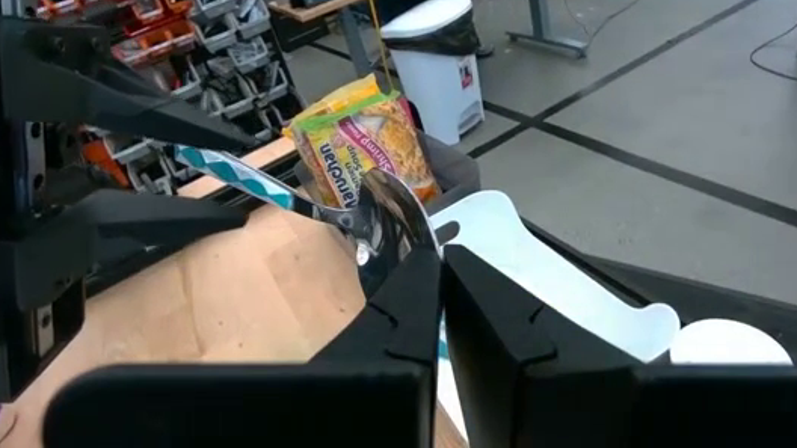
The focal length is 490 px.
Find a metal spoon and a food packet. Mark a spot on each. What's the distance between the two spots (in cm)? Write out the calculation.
Metal spoon: at (390, 199), depth ≈ 13.0 cm
Food packet: at (352, 133), depth ≈ 52.2 cm
Offset in the image plane ≈ 6.8 cm
Depth offset = 52.2 - 13.0 = 39.2 cm
Straight-line distance = sqrt(offset in the image plane^2 + depth offset^2) = sqrt(6.8^2 + 39.2^2) = 39.8 cm
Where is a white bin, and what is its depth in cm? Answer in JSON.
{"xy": [440, 77], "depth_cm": 217.0}
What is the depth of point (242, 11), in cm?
206.0
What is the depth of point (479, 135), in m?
2.391
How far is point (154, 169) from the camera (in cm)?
220.0
